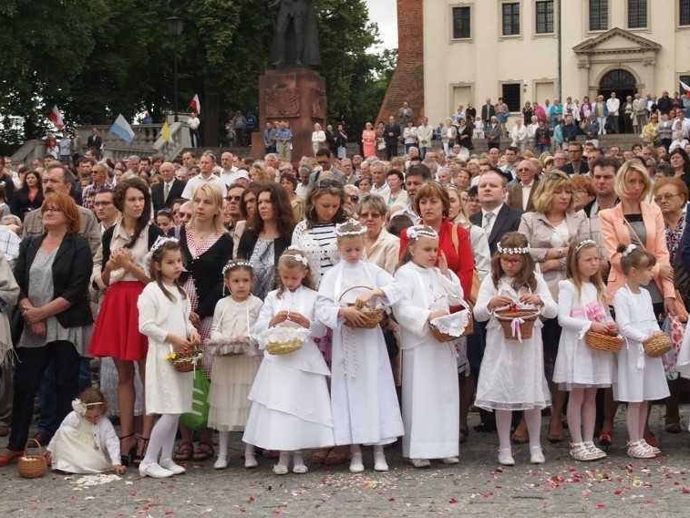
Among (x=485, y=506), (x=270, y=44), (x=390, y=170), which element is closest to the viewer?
(x=485, y=506)

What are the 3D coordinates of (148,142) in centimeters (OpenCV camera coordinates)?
(-676, -399, 4258)

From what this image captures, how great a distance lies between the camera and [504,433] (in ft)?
29.6

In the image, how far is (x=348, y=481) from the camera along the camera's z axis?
28.1 feet

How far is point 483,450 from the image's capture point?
375 inches

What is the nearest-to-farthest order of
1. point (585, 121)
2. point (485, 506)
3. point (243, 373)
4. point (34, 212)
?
point (485, 506) < point (243, 373) < point (34, 212) < point (585, 121)

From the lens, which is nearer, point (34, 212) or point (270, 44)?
point (34, 212)

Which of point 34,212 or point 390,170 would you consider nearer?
point 34,212

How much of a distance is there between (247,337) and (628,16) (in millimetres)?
52503

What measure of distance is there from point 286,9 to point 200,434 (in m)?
21.5

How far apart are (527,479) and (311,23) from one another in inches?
899

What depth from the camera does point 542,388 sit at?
9065mm

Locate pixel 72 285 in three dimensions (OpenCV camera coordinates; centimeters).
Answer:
(-214, 21, 973)

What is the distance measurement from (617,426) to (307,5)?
69.5 ft

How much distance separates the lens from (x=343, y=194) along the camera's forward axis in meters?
9.66

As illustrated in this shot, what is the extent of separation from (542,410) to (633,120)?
113 feet

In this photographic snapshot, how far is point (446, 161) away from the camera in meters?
22.0

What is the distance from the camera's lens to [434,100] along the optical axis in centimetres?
5991

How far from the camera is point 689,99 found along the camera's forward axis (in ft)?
137

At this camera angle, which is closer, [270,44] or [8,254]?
[8,254]

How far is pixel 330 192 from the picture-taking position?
31.4 ft

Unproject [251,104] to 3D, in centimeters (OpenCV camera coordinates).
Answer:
(-402, -662, 5315)

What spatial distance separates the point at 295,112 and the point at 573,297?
21.3 m
